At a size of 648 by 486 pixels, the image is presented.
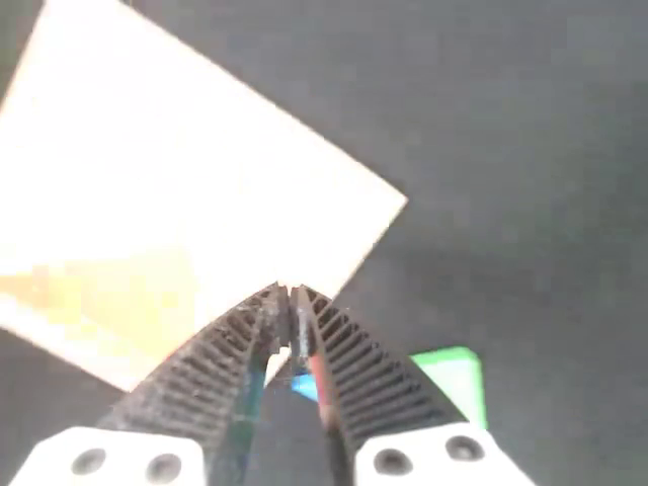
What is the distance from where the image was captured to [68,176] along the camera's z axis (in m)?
0.159

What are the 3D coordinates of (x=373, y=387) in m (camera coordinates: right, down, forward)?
(0.011, 0.030, 0.090)

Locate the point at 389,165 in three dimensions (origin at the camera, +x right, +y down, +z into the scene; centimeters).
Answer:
(2.5, -2.5, 16.4)

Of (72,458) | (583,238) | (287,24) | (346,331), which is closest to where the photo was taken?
(72,458)

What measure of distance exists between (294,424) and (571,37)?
0.179m

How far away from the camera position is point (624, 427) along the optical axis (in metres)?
0.203

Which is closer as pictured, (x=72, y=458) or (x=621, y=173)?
(x=72, y=458)

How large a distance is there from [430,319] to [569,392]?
7.1 centimetres

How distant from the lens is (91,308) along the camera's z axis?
174 millimetres

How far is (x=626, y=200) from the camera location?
0.560 ft

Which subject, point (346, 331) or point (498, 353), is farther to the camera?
point (498, 353)

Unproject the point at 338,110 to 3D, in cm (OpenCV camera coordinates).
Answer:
(0.7, -4.3, 15.8)

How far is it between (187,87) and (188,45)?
0.013 meters

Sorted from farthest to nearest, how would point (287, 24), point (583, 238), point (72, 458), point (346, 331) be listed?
point (583, 238) → point (287, 24) → point (346, 331) → point (72, 458)

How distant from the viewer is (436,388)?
9.0cm

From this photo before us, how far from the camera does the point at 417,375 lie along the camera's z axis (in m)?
0.093

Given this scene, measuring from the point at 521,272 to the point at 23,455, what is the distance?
223 mm

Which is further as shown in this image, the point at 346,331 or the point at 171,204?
the point at 171,204

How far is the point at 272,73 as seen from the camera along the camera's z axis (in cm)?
15.3

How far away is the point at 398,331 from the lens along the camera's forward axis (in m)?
0.185

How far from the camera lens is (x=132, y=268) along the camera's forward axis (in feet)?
0.559

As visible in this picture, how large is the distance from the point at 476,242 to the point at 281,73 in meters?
0.094

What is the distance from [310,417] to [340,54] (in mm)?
144
